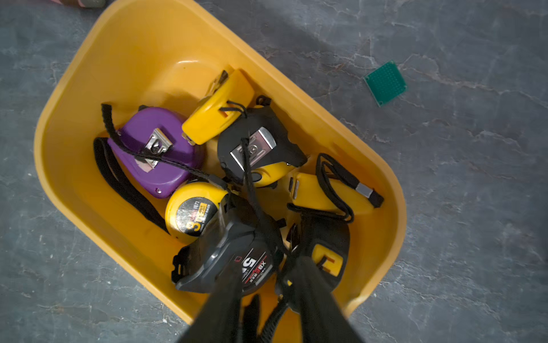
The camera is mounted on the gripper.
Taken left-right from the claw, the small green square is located 108 mm right.
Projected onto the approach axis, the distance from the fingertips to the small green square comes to 133 mm.
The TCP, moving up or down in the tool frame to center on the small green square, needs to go 73 mm up.
